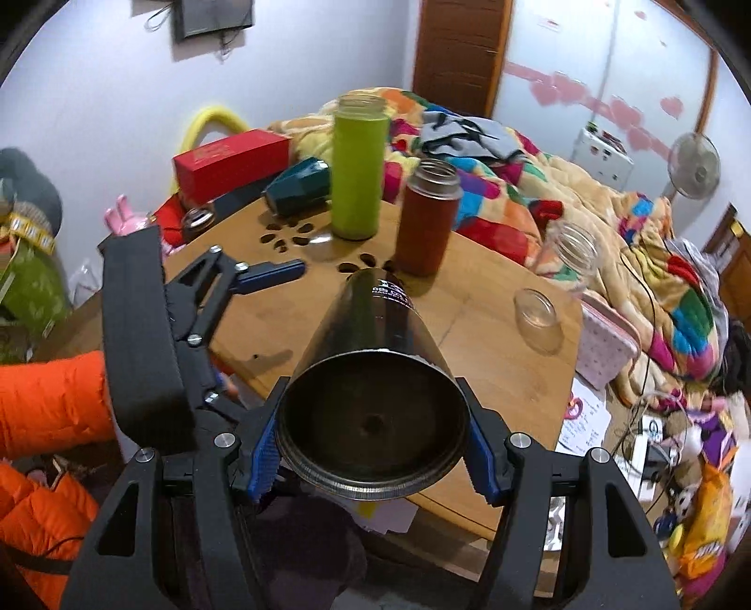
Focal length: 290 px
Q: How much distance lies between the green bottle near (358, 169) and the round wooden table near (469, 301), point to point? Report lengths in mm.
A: 197 millimeters
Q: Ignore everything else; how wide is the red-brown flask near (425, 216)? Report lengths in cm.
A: 5.7 centimeters
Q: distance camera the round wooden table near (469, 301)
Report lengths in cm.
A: 32.5 centimeters
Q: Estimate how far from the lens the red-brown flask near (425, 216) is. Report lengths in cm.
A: 27.6 centimeters
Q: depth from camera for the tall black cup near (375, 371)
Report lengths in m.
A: 0.102 meters
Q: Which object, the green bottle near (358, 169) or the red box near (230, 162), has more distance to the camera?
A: the red box
